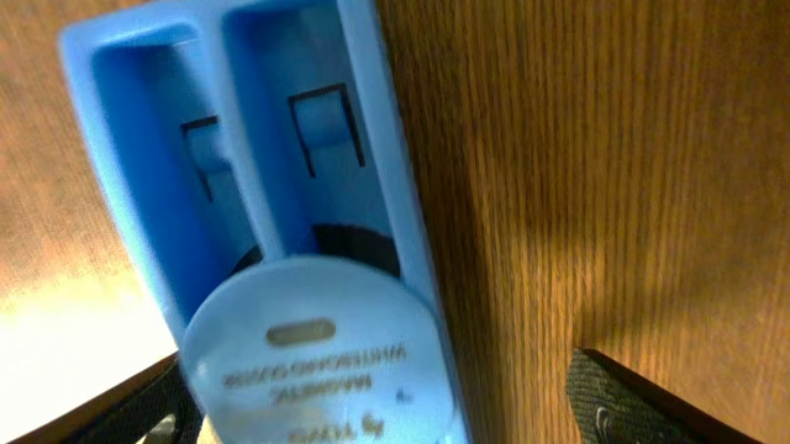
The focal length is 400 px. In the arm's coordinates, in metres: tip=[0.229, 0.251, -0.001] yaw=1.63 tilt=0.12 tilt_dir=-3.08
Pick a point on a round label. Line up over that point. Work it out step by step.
Round label: pixel (311, 352)
Going straight down, the gripper lands at: (390, 367)
Gap right in the picture: about -0.014 m
Gap up in the picture: about 0.017 m
Picture right, in the arm's axes = (cos(yaw), sin(yaw)) = (cos(1.63), sin(1.63)) = (-0.059, 0.998)
Picture up, in the arm's axes = (-sin(yaw), cos(yaw)) = (-0.998, -0.059)
Move = gap right * picture right + gap up * picture up = -0.014 * (-0.059, 0.998) + 0.017 * (-0.998, -0.059) = (-0.016, -0.015) m
New position = tip + move = (0.229, 0.251) + (-0.016, -0.015) = (0.213, 0.236) m
Distance to move = sqrt((-0.016)^2 + (-0.015)^2) = 0.022 m
Lined up before the move (within 0.02 m)? 0.022 >= 0.02, so no
